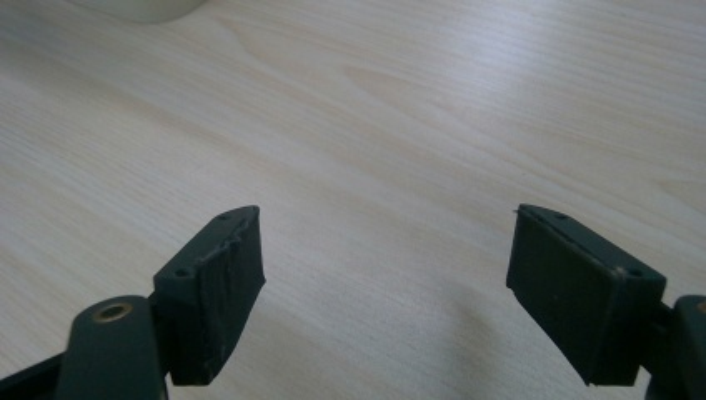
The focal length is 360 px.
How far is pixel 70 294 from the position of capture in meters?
0.13

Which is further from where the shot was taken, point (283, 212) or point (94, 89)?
point (94, 89)

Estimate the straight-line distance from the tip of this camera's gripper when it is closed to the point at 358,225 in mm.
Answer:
27

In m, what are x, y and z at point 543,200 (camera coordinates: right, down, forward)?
(0.076, 0.000, 0.144)

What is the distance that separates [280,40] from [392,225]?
125 mm

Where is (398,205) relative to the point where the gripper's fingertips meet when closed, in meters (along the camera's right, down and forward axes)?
(0.009, -0.004, 0.031)

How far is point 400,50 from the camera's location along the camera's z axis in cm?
19.1

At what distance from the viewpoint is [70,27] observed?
20.7 cm

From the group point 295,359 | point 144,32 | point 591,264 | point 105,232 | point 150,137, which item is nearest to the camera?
point 591,264

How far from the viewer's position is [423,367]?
113mm

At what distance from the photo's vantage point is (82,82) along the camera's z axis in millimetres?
182

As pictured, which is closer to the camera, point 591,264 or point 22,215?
point 591,264

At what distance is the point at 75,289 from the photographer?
12.7 centimetres

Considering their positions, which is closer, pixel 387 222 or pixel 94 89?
pixel 387 222

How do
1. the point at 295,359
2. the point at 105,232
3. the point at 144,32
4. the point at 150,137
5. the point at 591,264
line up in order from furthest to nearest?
1. the point at 144,32
2. the point at 150,137
3. the point at 105,232
4. the point at 295,359
5. the point at 591,264

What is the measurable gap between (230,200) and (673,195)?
178 millimetres

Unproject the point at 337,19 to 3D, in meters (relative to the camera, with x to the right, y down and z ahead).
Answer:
(-0.009, -0.104, 0.207)

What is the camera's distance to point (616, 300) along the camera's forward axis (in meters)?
0.06

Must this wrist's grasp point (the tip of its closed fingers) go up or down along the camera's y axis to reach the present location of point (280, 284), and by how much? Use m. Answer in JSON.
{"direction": "down", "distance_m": 0.023}

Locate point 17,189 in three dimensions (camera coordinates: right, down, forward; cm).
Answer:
(-13.9, -0.4, 14.9)

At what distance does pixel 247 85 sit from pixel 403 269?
4.66 inches

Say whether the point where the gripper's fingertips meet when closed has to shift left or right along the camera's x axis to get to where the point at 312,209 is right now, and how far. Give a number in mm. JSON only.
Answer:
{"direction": "left", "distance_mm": 25}

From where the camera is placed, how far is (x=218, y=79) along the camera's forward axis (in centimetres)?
18.2

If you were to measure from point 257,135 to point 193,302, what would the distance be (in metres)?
0.11

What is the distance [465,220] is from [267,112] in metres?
0.10

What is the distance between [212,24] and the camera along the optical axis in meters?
0.21

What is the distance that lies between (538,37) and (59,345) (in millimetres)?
253
